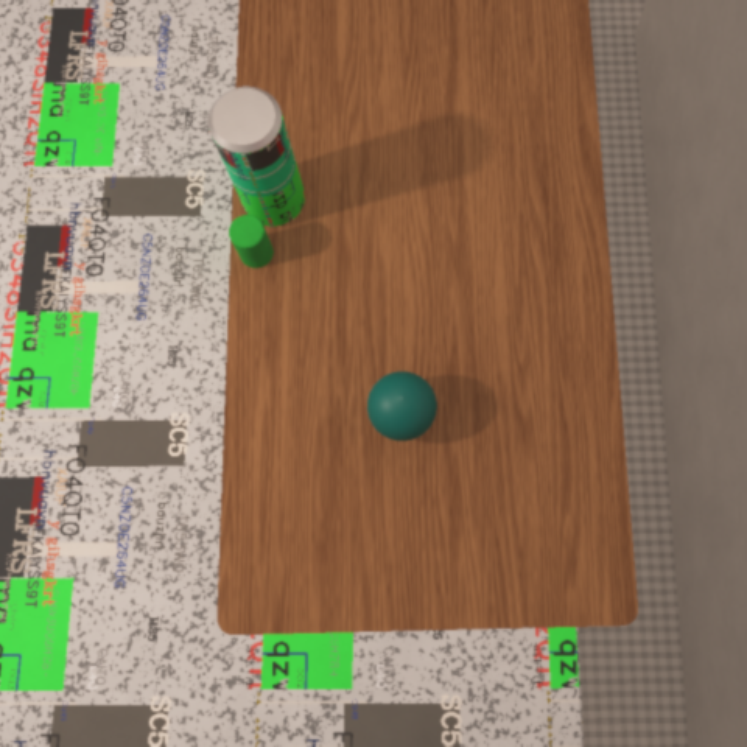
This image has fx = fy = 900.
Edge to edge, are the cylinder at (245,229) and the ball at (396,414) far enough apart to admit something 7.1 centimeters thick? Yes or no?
Yes
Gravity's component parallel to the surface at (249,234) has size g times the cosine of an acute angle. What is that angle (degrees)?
89
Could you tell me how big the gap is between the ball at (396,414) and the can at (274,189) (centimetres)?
16.4
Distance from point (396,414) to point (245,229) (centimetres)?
19.4
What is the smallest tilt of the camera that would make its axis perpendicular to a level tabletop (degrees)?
15
